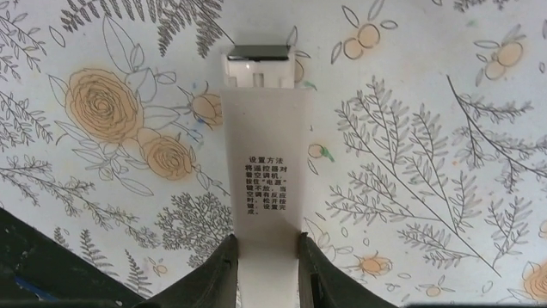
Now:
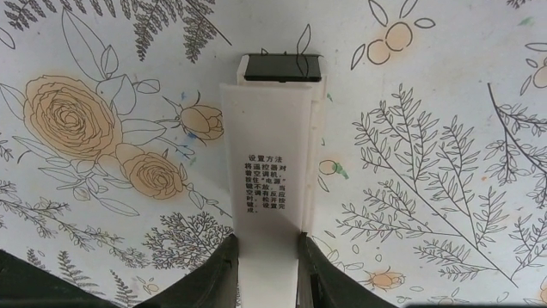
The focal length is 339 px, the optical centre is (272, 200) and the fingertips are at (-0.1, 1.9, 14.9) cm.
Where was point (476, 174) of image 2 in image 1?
[446, 158]
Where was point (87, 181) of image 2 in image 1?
[111, 162]
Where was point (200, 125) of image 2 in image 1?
[208, 111]
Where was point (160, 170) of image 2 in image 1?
[173, 152]
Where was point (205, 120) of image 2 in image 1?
[211, 107]
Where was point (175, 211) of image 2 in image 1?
[184, 191]
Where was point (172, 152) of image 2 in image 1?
[184, 136]
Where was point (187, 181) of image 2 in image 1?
[196, 163]
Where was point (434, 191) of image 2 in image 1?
[411, 175]
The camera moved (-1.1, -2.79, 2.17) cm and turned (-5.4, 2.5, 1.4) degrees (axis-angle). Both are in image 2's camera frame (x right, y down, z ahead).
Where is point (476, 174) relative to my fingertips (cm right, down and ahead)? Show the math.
In image 1: (446, 158)
Lens distortion: small
Corrected for the turn = (446, 158) rotated by (5.4, -2.5, -1.4) degrees = (429, 122)
Parallax in y = 122 - 174 = -52 px
Pixels from centre = 122 - 200 = -78 px
Depth = (focal length · move down - pixels from centre · move ahead) / parallax = (339 · (-2.79) - (-78) · 2.17) / (-52) = (-945.81 - (-169.26)) / (-52) = -776.55 / (-52) = 14.9 cm
Right of the camera = (x - centre x) · depth / focal length = (476 - 272) · 14.9 / 339 = 9.0 cm
Down from the camera = (y - centre y) · depth / focal length = (174 - 200) · 14.9 / 339 = -1.1 cm
Offset = (right, down, depth) - fingertips = (9.0, -1.1, 14.9) - (-0.1, 1.9, 14.9) = (9.1, -3.0, 0.0) cm
Would the fingertips close on that exact spot? no
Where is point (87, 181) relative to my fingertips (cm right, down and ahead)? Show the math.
In image 1: (111, 162)
Lens distortion: small
Corrected for the turn = (111, 162) rotated by (5.4, -2.5, -1.4) degrees = (89, 132)
Parallax in y = 132 - 181 = -49 px
Pixels from centre = 132 - 200 = -68 px
Depth = (focal length · move down - pixels from centre · move ahead) / parallax = (339 · (-2.79) - (-68) · 2.17) / (-49) = (-945.81 - (-147.56)) / (-49) = -798.25 / (-49) = 16.3 cm
Right of the camera = (x - centre x) · depth / focal length = (87 - 272) · 16.3 / 339 = -8.9 cm
Down from the camera = (y - centre y) · depth / focal length = (181 - 200) · 16.3 / 339 = -0.9 cm
Offset = (right, down, depth) - fingertips = (-8.9, -0.9, 16.3) - (-0.1, 1.9, 14.9) = (-8.8, -2.8, 1.4) cm
Would the fingertips close on that exact spot? no
